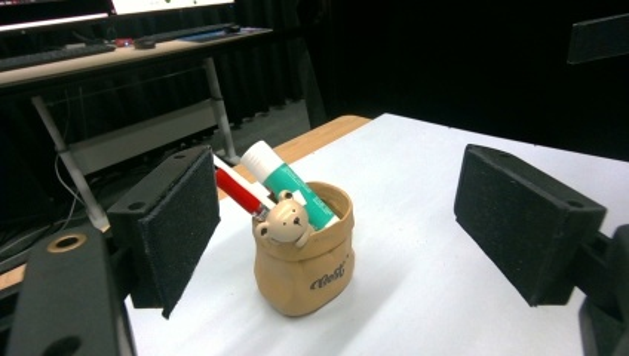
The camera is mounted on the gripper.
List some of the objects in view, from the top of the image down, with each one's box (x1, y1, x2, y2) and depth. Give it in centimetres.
- black keyboard: [135, 24, 236, 43], 132.4 cm
- black computer mouse: [134, 39, 156, 49], 119.4 cm
- black keyboard: [0, 44, 116, 71], 109.4 cm
- green glue stick: [240, 141, 338, 230], 24.7 cm
- red pen: [215, 168, 269, 221], 21.9 cm
- brown bear pen holder: [254, 182, 355, 316], 22.9 cm

